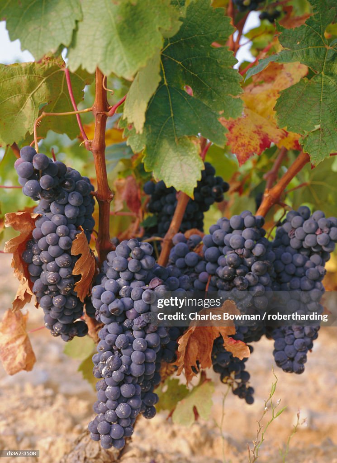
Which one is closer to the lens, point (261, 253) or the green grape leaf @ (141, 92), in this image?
the green grape leaf @ (141, 92)
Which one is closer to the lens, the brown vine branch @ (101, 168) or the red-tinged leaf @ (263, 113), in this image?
the brown vine branch
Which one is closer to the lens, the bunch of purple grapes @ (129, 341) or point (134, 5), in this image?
point (134, 5)
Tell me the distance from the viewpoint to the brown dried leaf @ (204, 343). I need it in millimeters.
653 millimeters
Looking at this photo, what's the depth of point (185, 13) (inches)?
22.9 inches
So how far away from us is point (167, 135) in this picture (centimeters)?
58.2 centimeters
